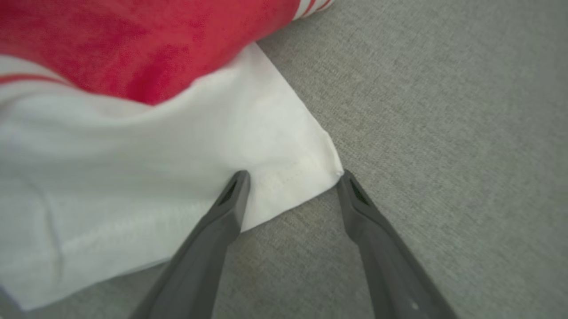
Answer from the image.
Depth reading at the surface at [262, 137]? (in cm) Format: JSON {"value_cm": 10.2}
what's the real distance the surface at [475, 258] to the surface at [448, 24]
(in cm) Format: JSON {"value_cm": 13.1}
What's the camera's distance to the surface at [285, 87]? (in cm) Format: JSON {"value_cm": 10.9}
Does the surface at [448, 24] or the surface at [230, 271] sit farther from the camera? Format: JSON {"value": "surface at [448, 24]"}
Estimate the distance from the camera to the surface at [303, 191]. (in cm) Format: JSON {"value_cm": 10.0}
